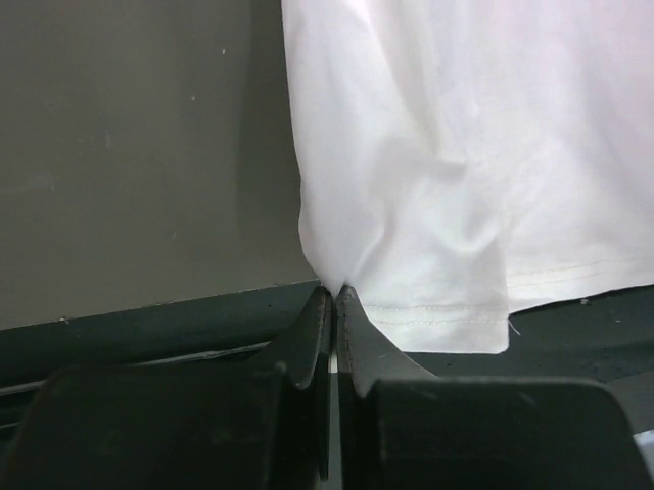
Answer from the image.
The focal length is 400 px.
Estimate, in the real 3D scene, the distance from the spot at (x=136, y=223) to the spot at (x=161, y=152).
A) 0.034 m B) 0.072 m
Answer:
A) 0.034 m
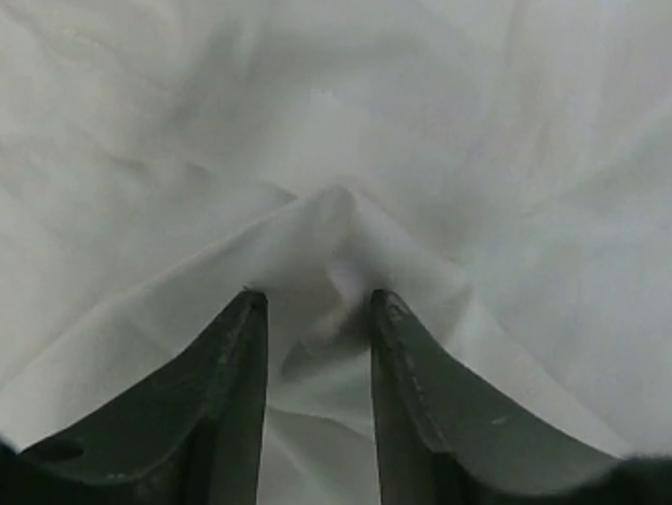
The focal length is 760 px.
Estimate, in the real 3D scene, the distance from the spot at (x=519, y=152) to the spot at (x=18, y=305).
A) 0.034 m B) 0.020 m C) 0.104 m D) 0.060 m
Answer:
C) 0.104 m
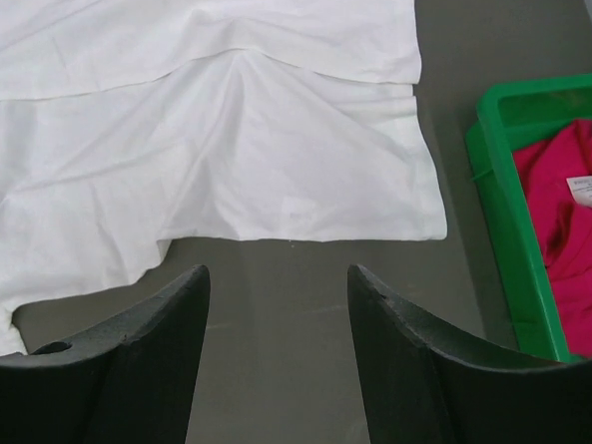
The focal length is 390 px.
Estimate, in the real 3D scene, the distance from the spot at (x=145, y=114) to the spot at (x=64, y=354).
A) 0.175 m B) 0.317 m
Answer:
B) 0.317 m
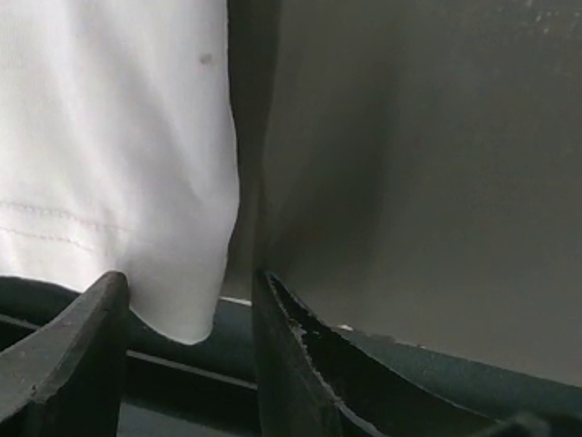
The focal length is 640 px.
Estimate, in the real 3D scene, the distance from the spot at (x=236, y=390) to the spot at (x=225, y=343).
Answer:
0.016 m.
